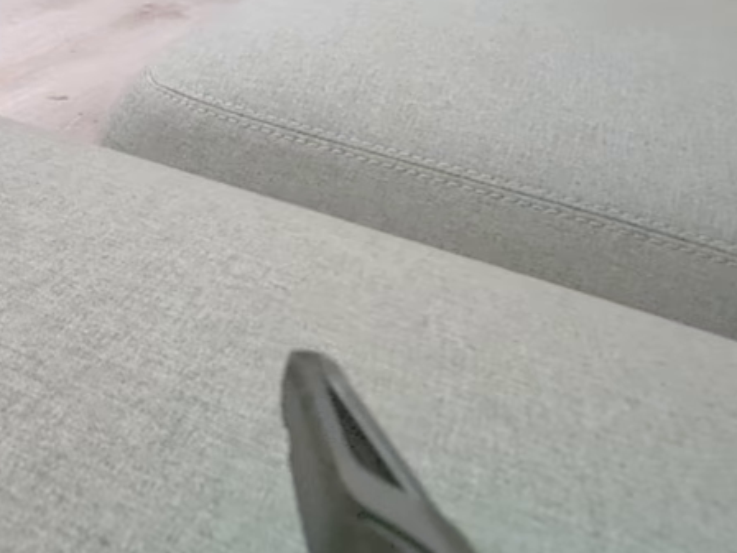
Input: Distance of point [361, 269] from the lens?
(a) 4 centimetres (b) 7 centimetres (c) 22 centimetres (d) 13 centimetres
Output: c
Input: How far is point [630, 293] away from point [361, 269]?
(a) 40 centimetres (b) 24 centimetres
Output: b
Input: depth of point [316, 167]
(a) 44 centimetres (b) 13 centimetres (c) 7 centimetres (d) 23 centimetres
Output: a
